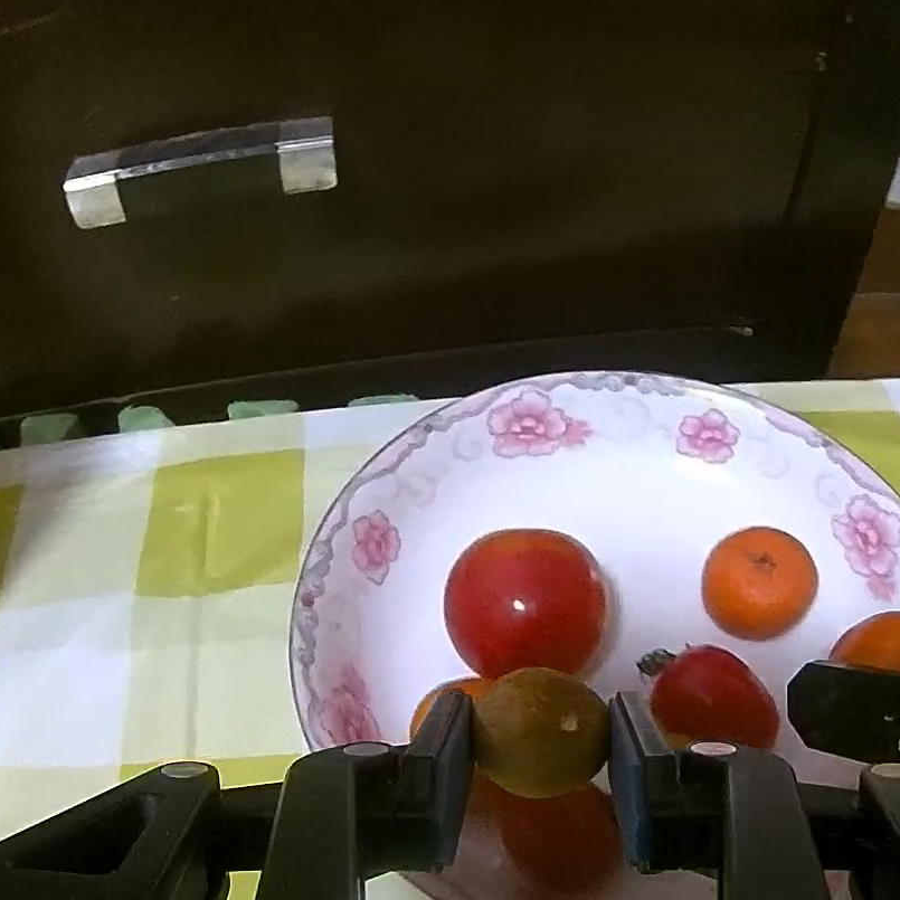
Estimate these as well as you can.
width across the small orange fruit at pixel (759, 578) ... 3 centimetres.
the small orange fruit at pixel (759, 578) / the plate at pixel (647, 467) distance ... 6 centimetres.
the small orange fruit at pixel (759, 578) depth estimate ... 23 centimetres.
